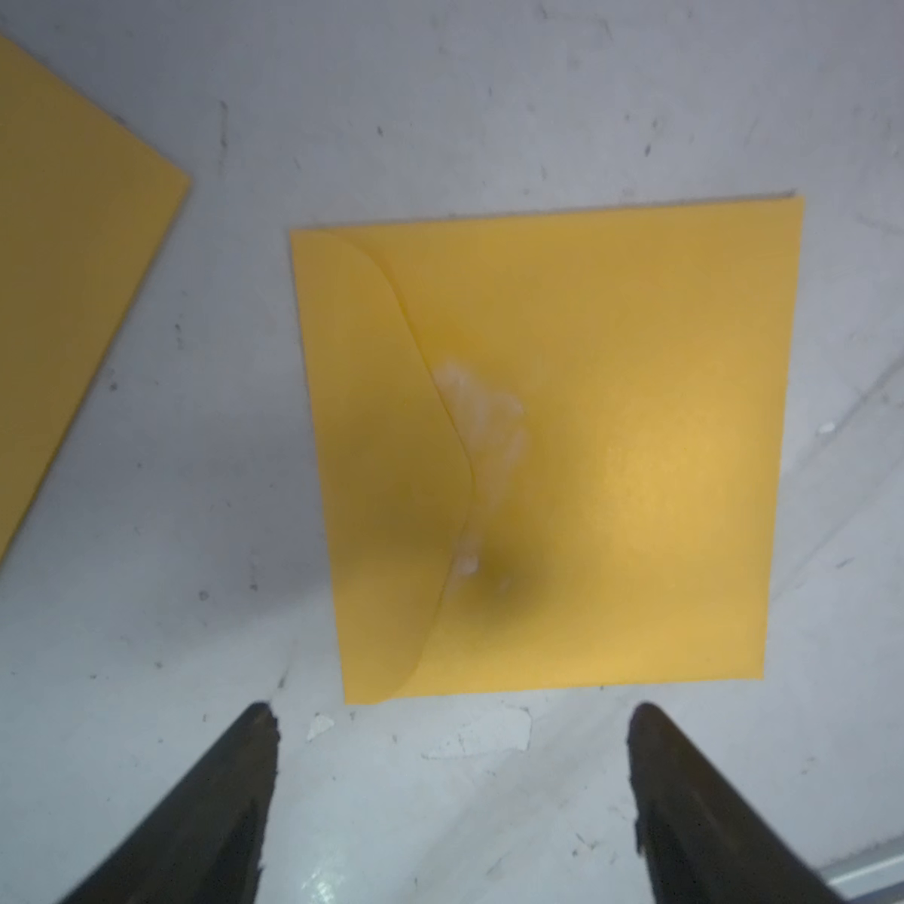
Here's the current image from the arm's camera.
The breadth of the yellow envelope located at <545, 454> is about 4.3 inches.
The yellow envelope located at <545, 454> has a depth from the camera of 4.8 inches.
